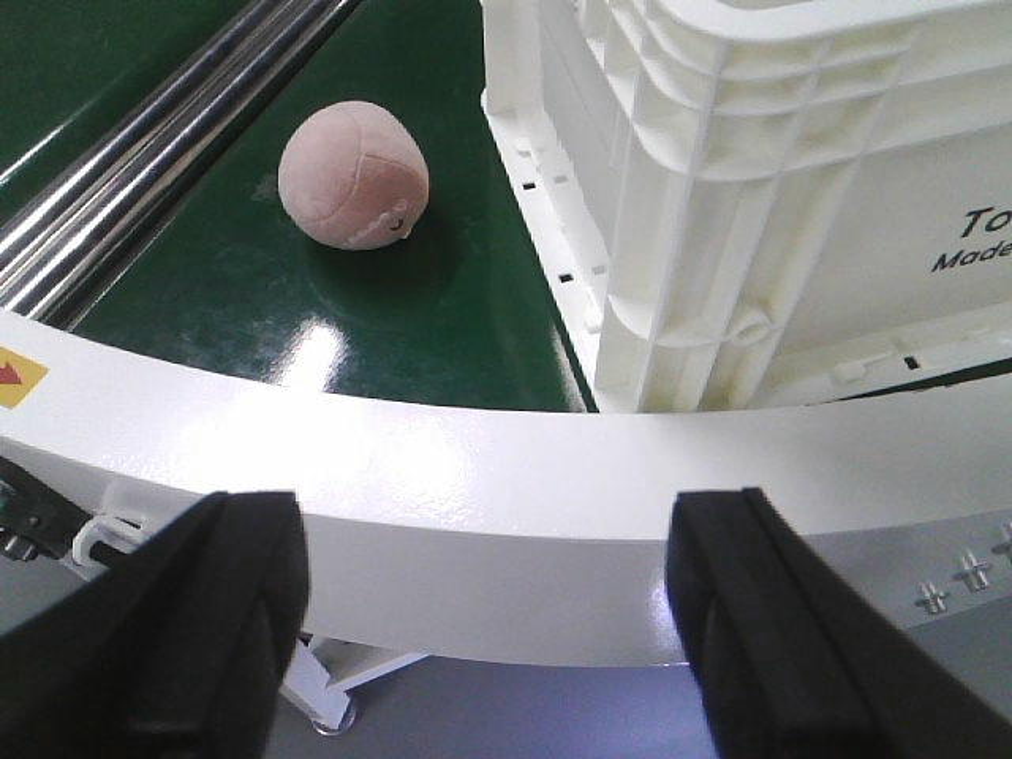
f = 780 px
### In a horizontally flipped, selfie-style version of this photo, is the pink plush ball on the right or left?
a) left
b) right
b

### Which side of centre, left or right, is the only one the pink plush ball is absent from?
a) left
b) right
b

